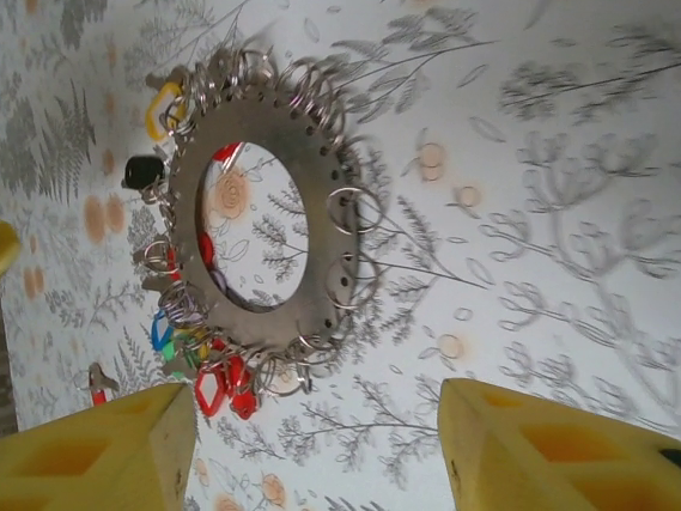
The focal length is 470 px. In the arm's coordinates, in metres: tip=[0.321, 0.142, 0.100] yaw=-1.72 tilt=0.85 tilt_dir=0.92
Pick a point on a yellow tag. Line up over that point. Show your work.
Yellow tag: at (170, 91)
Going straight down, the gripper lands at: (500, 314)
Error right in the image ≈ -0.193 m
Error up in the image ≈ 0.104 m
Image right, in the arm's axes = (cos(yaw), sin(yaw)) = (cos(-1.72), sin(-1.72)) = (-0.149, -0.989)
Image up, in the arm's axes = (-sin(yaw), cos(yaw)) = (0.989, -0.149)
Move = error right · image right + error up · image up = -0.193 · (-0.149, -0.989) + 0.104 · (0.989, -0.149) = (0.132, 0.175) m
Goal = tip + move = (0.321, 0.142) + (0.132, 0.175) = (0.453, 0.317) m
Distance to move = √(0.132² + 0.175²) = 0.219 m
Already lined up (within 0.02 m)? 0.219 ≥ 0.02, so no
